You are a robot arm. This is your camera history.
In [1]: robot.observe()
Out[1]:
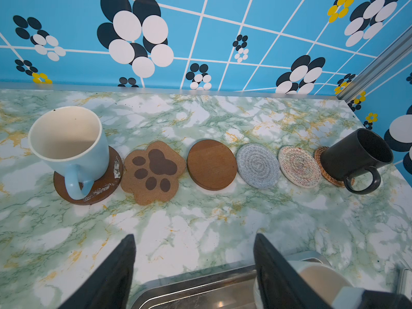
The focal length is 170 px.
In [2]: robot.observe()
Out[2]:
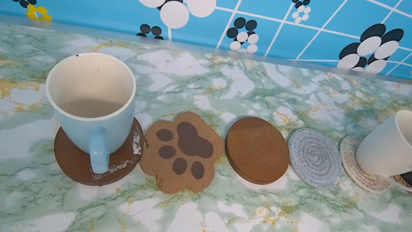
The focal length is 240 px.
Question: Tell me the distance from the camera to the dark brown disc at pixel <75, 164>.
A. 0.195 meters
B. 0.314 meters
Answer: B

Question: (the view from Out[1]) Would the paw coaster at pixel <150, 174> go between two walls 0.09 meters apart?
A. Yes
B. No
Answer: B

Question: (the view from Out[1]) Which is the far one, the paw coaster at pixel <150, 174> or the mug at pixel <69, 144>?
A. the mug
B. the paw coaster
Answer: B

